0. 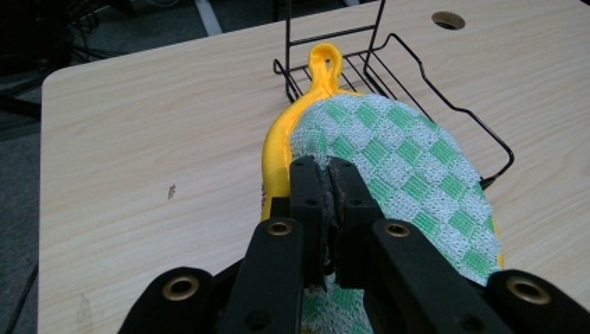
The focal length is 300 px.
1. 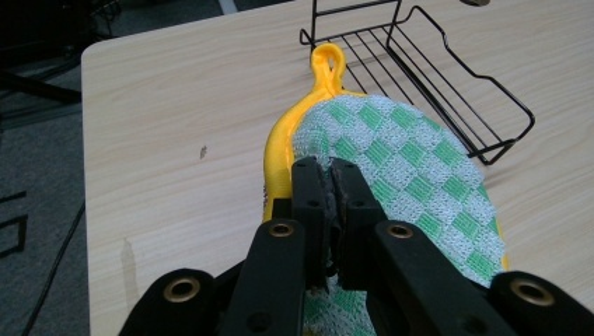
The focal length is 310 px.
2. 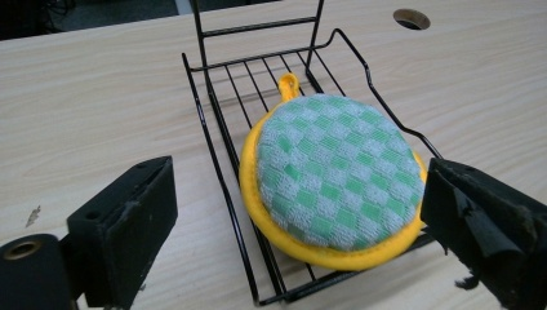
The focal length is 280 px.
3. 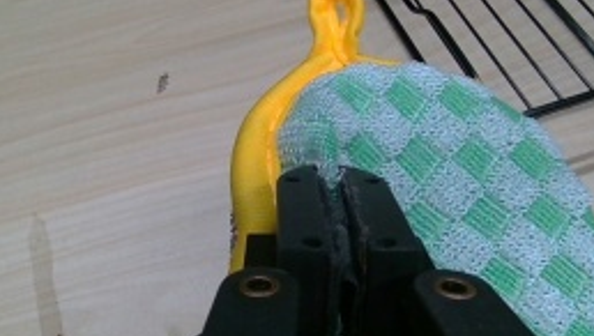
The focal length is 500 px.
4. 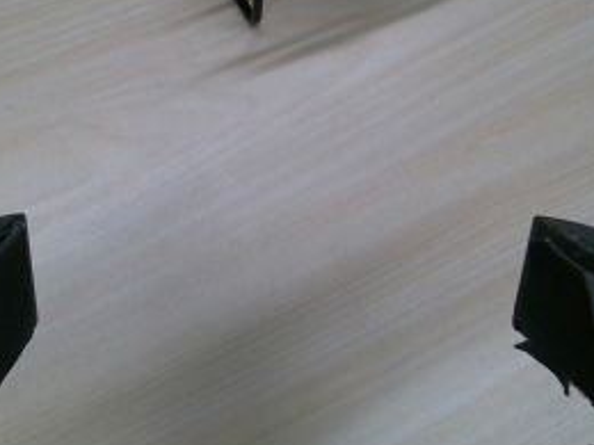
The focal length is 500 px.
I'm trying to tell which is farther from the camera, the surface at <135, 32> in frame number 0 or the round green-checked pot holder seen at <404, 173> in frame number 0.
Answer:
the surface at <135, 32> in frame number 0
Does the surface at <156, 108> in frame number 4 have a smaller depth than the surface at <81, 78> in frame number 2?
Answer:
yep
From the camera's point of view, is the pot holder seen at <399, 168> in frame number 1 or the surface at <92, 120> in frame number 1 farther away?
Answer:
the surface at <92, 120> in frame number 1
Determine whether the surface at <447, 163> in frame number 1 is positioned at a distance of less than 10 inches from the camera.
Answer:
yep
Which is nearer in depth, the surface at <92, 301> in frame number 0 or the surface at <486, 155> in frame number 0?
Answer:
the surface at <92, 301> in frame number 0
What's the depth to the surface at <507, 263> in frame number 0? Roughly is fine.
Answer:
10 inches
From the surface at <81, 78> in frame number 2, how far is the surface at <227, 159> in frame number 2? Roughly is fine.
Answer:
7 inches
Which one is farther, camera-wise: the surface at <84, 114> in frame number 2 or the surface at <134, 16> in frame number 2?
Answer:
the surface at <134, 16> in frame number 2
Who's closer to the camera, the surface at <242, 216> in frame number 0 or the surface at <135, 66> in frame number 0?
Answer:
the surface at <242, 216> in frame number 0
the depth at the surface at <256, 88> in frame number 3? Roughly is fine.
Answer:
11 inches
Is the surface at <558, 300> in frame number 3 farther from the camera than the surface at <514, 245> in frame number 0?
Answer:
nope
